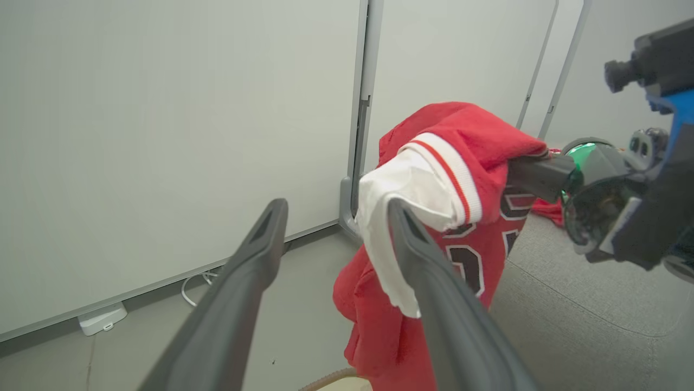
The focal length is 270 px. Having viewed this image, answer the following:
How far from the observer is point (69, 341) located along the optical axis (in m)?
0.57

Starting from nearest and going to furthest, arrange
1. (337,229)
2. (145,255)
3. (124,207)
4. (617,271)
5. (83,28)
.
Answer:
(617,271)
(83,28)
(124,207)
(145,255)
(337,229)

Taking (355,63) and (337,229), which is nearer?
(355,63)

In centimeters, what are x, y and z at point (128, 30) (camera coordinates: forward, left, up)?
(44.2, 38.0, 27.5)

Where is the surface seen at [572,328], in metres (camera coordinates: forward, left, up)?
(0.335, -0.300, -0.187)

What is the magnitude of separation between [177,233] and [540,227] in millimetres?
771

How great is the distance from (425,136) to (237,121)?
0.57 metres

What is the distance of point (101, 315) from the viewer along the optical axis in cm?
60.4

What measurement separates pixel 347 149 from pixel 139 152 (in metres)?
0.53

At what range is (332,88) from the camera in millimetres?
723

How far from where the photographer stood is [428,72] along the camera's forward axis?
0.89 metres

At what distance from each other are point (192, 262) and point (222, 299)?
2.442ft

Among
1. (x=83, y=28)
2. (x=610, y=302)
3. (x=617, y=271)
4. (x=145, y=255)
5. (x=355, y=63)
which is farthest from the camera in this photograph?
(x=355, y=63)

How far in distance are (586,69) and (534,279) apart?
119.6 cm

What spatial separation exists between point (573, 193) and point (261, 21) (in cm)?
63.1

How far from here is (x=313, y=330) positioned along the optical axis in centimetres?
64.5

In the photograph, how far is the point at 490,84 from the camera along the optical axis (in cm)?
110.7

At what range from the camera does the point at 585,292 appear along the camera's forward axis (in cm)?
34.7

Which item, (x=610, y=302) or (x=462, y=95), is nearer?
(x=610, y=302)

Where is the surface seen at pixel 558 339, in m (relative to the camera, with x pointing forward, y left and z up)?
(0.343, -0.287, -0.206)

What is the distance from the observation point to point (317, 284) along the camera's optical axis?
2.546 feet

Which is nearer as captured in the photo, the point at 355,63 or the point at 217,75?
the point at 217,75

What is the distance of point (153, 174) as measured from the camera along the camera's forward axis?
555mm
